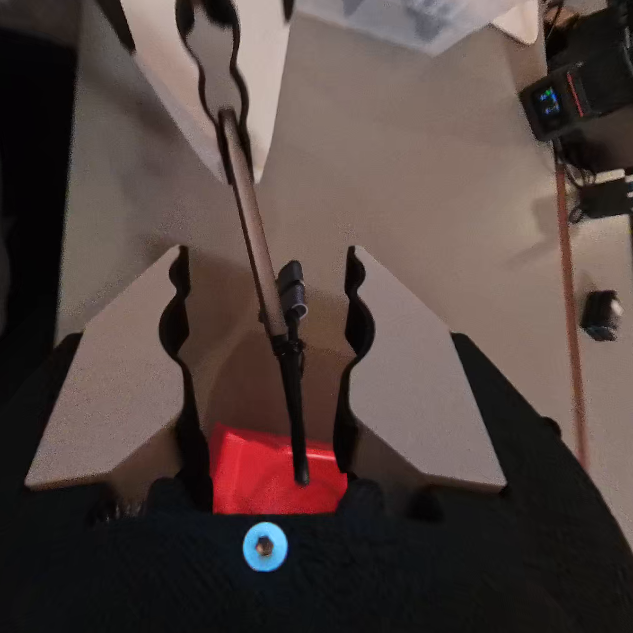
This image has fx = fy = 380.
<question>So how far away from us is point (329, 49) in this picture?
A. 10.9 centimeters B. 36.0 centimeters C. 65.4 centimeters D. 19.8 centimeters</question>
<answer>B.</answer>
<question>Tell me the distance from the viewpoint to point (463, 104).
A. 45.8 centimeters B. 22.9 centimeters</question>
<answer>A.</answer>
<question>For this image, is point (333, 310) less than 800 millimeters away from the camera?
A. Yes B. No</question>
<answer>A.</answer>
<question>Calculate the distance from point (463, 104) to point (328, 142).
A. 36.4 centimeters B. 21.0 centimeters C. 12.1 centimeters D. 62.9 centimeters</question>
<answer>B.</answer>
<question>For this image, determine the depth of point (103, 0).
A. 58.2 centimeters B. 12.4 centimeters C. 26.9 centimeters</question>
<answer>B.</answer>
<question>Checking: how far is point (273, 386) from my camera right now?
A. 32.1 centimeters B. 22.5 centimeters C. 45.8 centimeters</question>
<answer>A.</answer>
